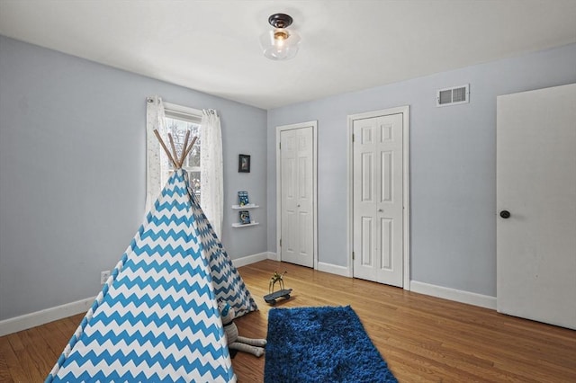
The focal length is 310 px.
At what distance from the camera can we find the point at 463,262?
10.5ft

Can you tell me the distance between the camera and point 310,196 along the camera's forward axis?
448 centimetres

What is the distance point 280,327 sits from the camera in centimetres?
261

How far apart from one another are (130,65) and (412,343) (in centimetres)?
357

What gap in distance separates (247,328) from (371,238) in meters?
1.95

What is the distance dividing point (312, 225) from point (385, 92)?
2.00 metres

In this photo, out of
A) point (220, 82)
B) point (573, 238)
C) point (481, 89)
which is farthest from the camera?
point (220, 82)

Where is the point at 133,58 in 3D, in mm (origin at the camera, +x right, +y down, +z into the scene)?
(-1462, -1257, 2941)

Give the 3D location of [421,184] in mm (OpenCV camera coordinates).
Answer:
(1496, -76, 3477)

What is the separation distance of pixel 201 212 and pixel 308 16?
1.78 metres

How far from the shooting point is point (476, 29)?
242cm

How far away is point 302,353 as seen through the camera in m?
2.20

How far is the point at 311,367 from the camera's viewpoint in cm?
205

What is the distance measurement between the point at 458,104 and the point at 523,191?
1.05m

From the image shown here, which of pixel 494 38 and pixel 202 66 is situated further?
pixel 202 66

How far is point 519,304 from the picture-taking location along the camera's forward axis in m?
2.78

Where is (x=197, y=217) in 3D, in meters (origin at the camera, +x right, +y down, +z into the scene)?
(-0.76, 0.21, 2.60)

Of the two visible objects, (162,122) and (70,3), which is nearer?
(70,3)

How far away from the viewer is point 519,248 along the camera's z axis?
9.12 feet

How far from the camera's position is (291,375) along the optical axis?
77.6 inches

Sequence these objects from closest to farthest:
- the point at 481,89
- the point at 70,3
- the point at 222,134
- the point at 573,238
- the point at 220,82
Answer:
the point at 70,3, the point at 573,238, the point at 481,89, the point at 220,82, the point at 222,134

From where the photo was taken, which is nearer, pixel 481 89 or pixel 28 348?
pixel 28 348

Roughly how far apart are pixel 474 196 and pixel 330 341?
80.8 inches
